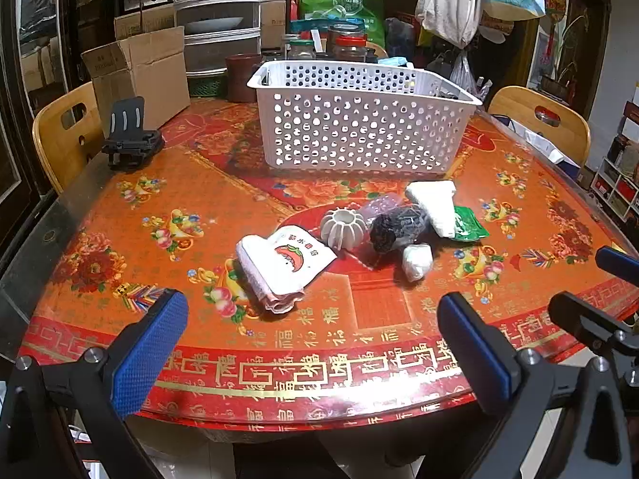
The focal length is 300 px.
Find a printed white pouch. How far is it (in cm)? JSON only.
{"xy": [275, 272], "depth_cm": 23.0}
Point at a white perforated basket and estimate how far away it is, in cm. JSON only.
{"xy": [359, 119], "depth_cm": 33.8}
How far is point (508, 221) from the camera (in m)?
0.333
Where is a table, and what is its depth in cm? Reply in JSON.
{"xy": [368, 363], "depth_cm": 19.6}
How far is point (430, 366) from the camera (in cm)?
19.1
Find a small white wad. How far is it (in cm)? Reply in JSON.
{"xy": [416, 261], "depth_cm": 24.5}
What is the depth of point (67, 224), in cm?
29.5
